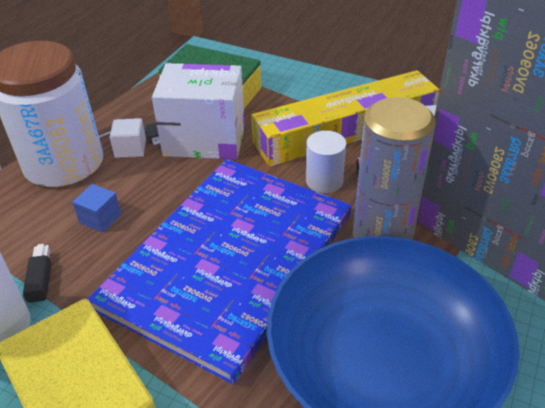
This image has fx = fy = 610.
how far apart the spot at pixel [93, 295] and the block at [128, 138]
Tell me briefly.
That's roughly 0.190m.

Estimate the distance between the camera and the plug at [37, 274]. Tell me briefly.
Roughly 0.504m from the viewpoint.

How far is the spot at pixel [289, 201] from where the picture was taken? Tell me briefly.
Estimated at 0.562m.

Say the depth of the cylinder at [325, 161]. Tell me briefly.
About 0.563m.

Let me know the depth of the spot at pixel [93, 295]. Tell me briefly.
Close to 0.489m.

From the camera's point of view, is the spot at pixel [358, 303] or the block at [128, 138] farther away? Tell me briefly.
The block at [128, 138].

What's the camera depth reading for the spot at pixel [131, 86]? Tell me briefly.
It's 2.308m away.

